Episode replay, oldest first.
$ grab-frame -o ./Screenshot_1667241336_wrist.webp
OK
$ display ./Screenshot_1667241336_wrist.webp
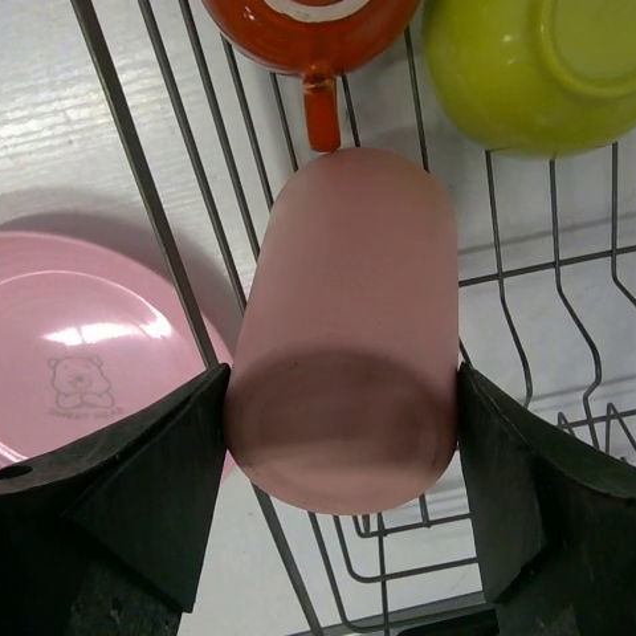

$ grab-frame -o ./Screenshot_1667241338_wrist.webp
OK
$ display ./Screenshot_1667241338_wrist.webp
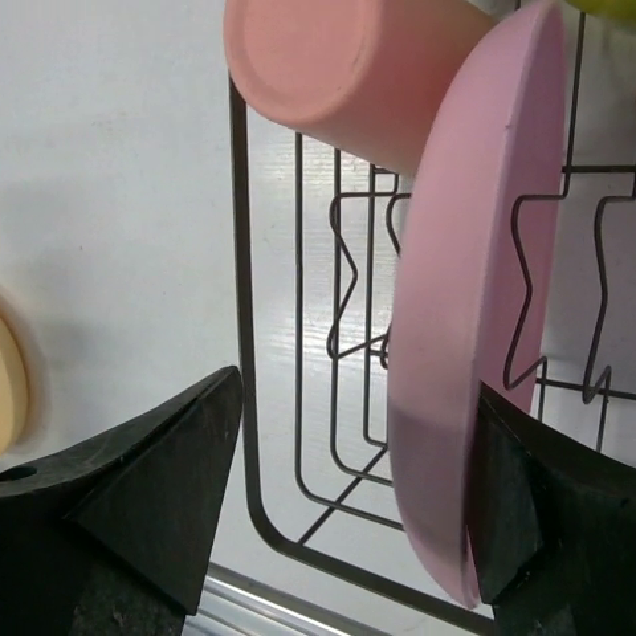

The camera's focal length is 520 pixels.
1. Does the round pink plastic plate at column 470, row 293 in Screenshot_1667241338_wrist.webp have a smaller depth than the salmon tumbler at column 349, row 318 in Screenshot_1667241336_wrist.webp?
Yes
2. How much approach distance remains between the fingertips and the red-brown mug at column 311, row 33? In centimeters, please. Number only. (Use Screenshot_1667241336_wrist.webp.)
10
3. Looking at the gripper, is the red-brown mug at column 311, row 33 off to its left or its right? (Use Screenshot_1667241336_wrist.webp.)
left
